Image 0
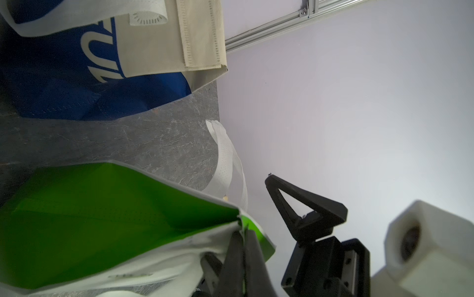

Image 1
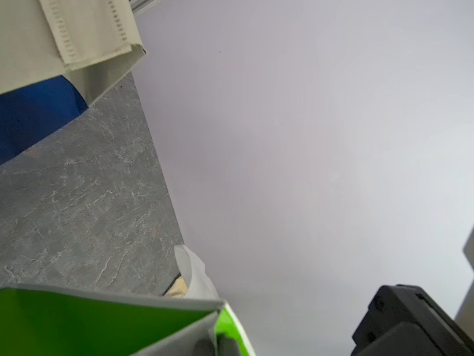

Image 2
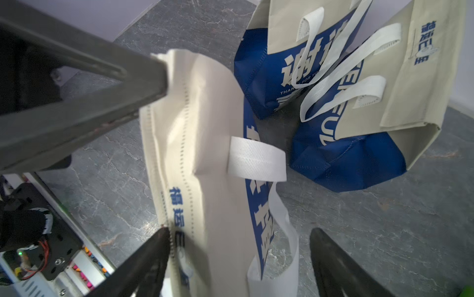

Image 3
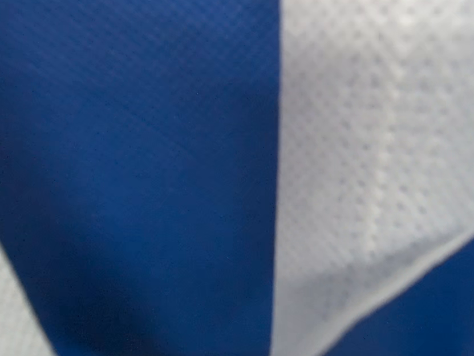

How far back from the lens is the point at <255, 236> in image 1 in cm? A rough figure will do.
69 centimeters
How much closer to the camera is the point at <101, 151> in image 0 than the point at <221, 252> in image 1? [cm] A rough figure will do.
44 centimeters
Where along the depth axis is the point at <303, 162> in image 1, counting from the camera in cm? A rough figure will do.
65 centimeters
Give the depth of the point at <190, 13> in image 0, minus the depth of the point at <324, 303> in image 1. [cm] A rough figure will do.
-53 centimeters
